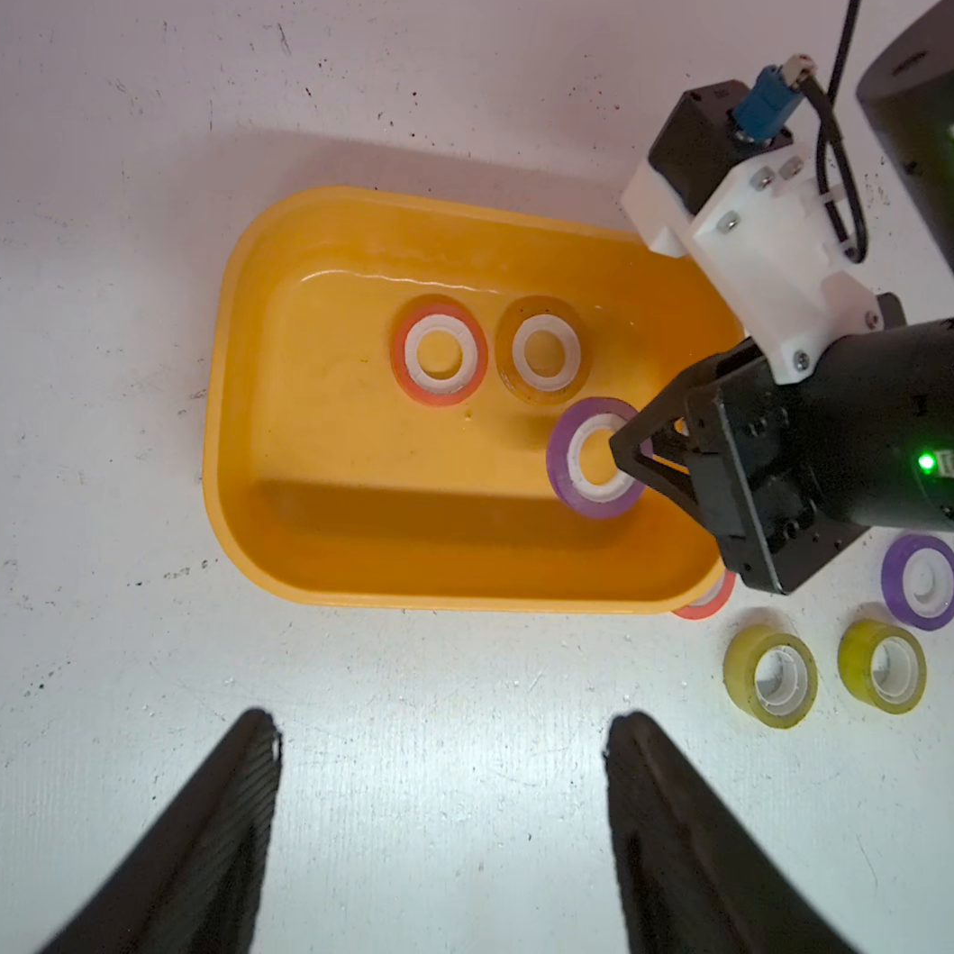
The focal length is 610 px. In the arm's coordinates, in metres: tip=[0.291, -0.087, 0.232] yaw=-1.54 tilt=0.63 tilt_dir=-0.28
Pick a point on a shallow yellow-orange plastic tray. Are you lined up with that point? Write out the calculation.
Shallow yellow-orange plastic tray: at (374, 497)
Where the gripper would land if lowered straight down: (348, 572)
Error right in the picture ~ 0.014 m
Error up in the picture ~ 0.034 m
Picture right, in the arm's axes = (cos(yaw), sin(yaw)) = (cos(-1.54), sin(-1.54)) = (0.031, -1.000)
Picture up, in the arm's axes = (-sin(yaw), cos(yaw)) = (1.000, 0.031)
Move = error right * picture right + error up * picture up = 0.014 * (0.031, -1.000) + 0.034 * (1.000, 0.031) = (0.034, -0.013) m
New position = tip + move = (0.291, -0.087) + (0.034, -0.013) = (0.325, -0.100) m
Distance to move = sqrt(0.034**2 + (-0.013)**2) = 0.036 m
Lined up (within 0.02 m)? 0.036 >= 0.02, so no
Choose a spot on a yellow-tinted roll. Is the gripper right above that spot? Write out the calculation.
Yellow-tinted roll: at (776, 700)
Where the gripper would land if lowered straight down: (348, 572)
Error right in the picture ~ 0.244 m
Error up in the picture ~ -0.076 m
Picture right, in the arm's axes = (cos(yaw), sin(yaw)) = (cos(-1.54), sin(-1.54)) = (0.031, -1.000)
Picture up, in the arm's axes = (-sin(yaw), cos(yaw)) = (1.000, 0.031)
Move = error right * picture right + error up * picture up = 0.244 * (0.031, -1.000) + (-0.076) * (1.000, 0.031) = (-0.068, -0.246) m
New position = tip + move = (0.291, -0.087) + (-0.068, -0.246) = (0.223, -0.333) m
Distance to move = sqrt((-0.068)**2 + (-0.246)**2) = 0.255 m
Lined up (within 0.02 m)? 0.255 >= 0.02, so no
